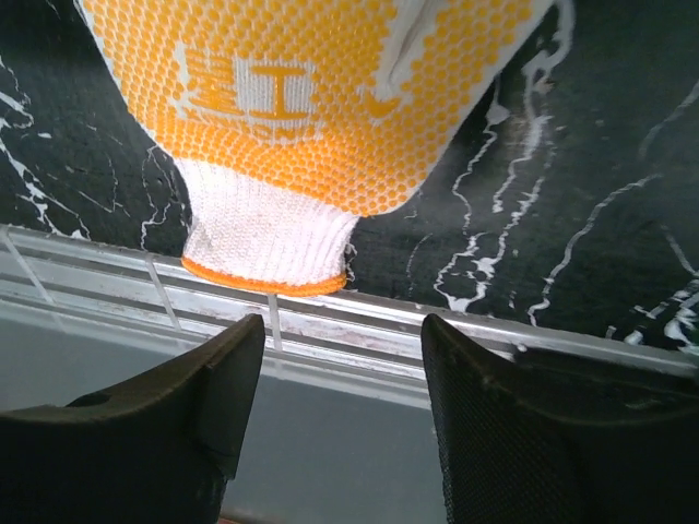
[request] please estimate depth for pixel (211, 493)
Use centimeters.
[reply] 9.0
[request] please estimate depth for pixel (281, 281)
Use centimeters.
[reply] 19.6
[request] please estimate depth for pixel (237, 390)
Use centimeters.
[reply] 11.1
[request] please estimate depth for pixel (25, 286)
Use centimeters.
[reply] 27.8
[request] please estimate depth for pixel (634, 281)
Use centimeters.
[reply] 18.0
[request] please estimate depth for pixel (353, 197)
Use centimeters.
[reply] 15.9
